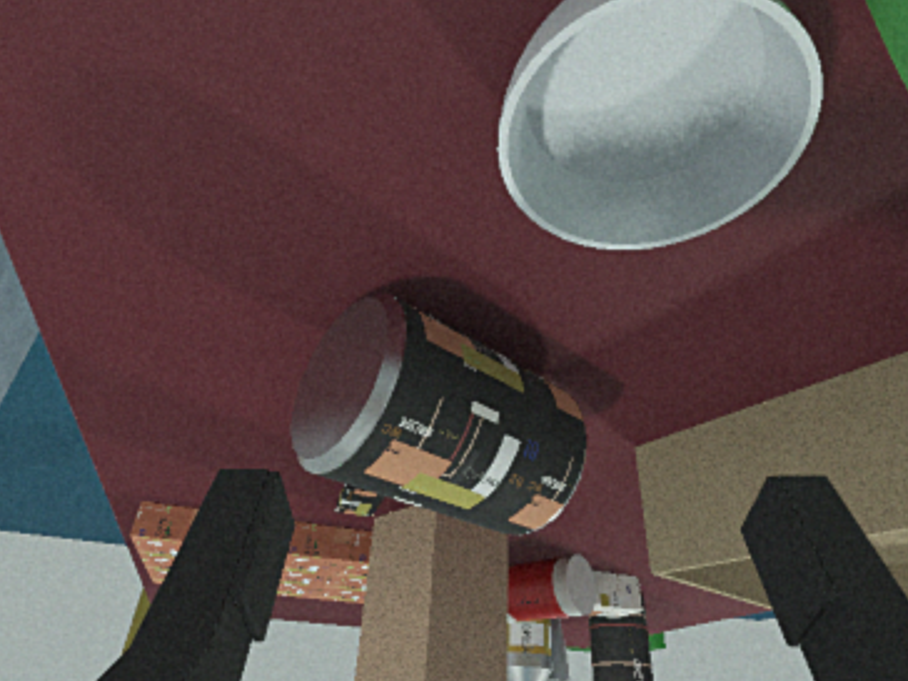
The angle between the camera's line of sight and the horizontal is 34°.
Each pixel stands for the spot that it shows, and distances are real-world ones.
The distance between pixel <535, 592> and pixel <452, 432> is 0.403 meters.
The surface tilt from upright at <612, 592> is 1°.
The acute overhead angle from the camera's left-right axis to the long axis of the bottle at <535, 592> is 42°.
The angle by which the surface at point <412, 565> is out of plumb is 0°.
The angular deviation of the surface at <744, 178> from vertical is 9°.
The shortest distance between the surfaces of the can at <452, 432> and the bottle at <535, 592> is 0.287 meters.
